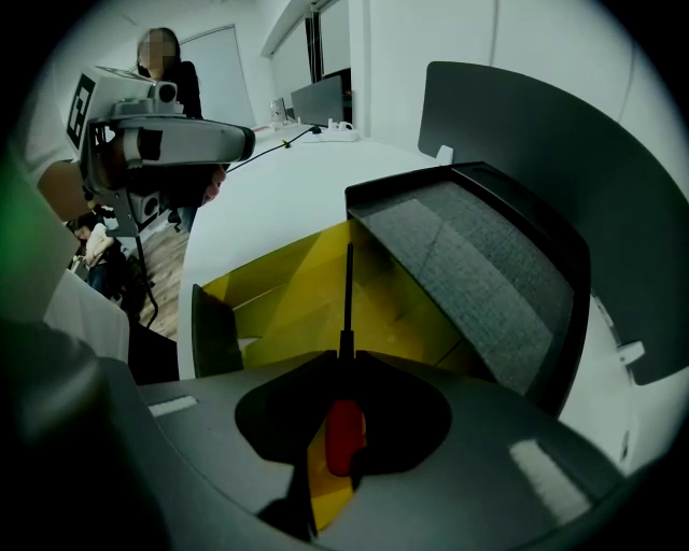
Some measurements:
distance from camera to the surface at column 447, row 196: 14.7 centimetres
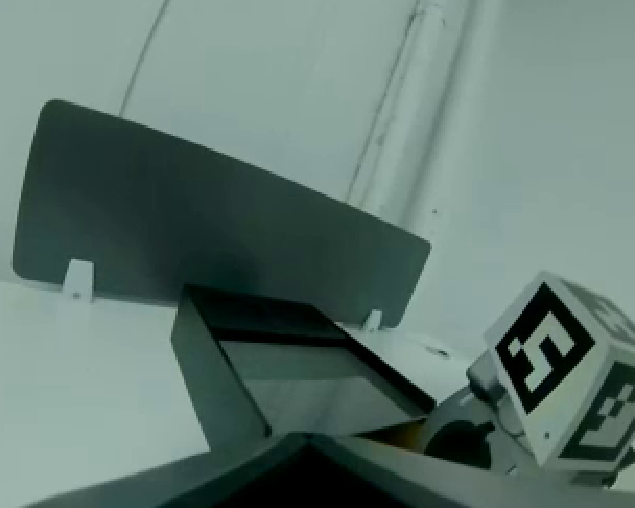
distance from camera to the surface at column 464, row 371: 69.7 centimetres
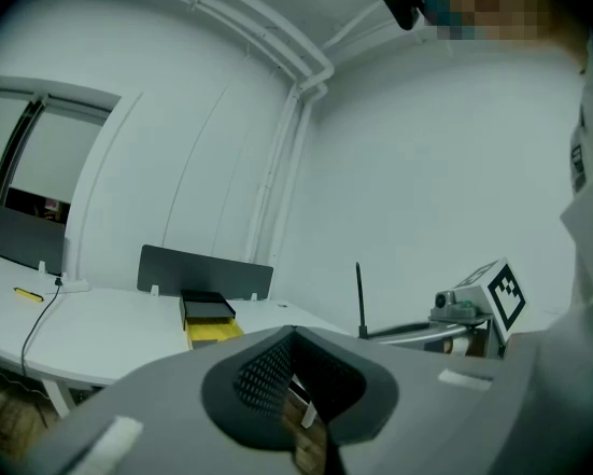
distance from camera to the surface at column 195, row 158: 87.1 centimetres
